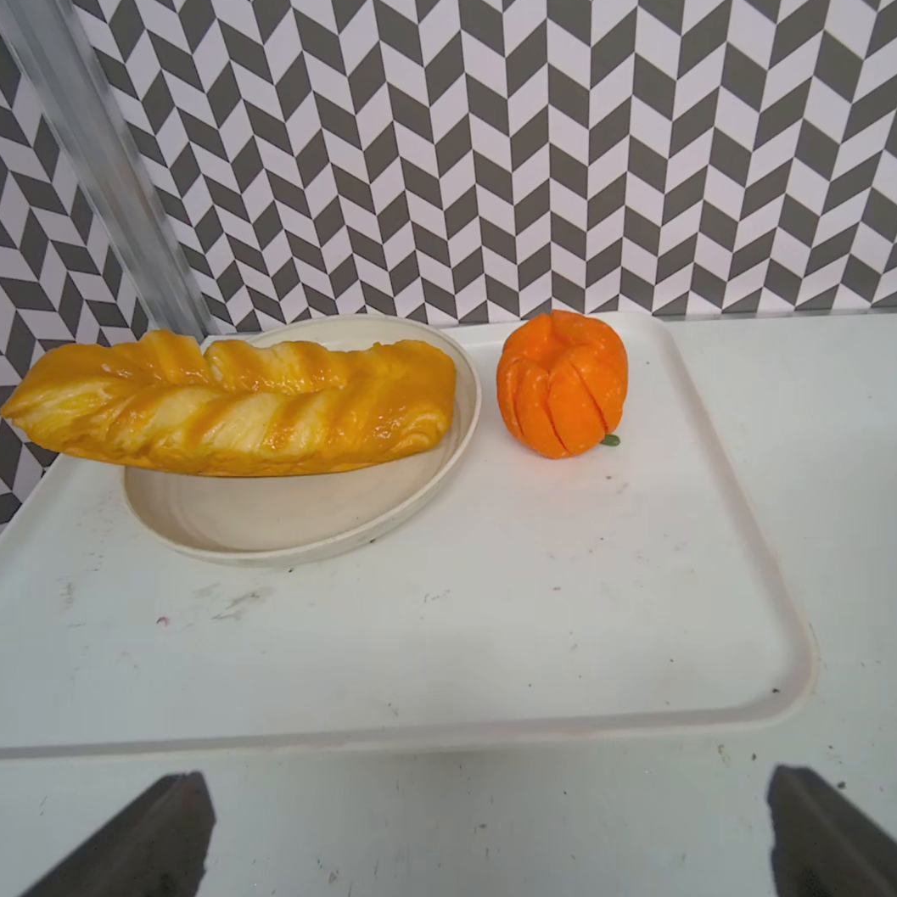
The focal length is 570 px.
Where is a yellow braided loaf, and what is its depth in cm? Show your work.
Pixel: (288, 409)
Edge pixels: (10, 397), (452, 413)
Size in pixels = sqrt((452 - 10)^2 + (413 - 397)^2) = 442 px
Physical size ≈ 21.9 cm
Distance = focal length * physical size / size in pixels = 570 * 21.9 / 442 = 28.2 cm
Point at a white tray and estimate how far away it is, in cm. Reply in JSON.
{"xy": [577, 603], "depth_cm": 23.9}
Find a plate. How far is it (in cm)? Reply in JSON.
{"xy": [238, 522], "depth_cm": 29.7}
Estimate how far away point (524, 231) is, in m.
0.41
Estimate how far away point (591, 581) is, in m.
0.25
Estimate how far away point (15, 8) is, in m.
0.32
